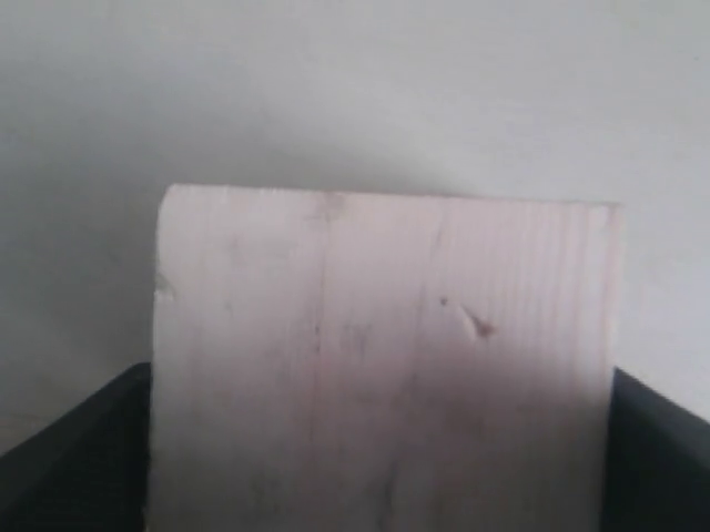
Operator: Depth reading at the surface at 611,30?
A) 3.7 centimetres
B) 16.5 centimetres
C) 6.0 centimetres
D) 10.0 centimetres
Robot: B
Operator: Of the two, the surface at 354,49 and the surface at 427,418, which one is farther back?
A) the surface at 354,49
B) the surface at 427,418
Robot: A
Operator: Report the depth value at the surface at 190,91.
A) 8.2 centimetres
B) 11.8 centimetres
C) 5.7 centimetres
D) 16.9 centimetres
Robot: D
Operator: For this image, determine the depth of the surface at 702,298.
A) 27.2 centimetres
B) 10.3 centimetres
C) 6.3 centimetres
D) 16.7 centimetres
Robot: D
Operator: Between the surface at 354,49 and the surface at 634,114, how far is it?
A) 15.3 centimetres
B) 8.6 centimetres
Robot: B
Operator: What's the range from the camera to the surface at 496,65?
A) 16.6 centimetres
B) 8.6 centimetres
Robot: A
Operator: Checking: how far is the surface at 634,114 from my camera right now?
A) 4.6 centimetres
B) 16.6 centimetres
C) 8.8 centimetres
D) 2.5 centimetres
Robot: B
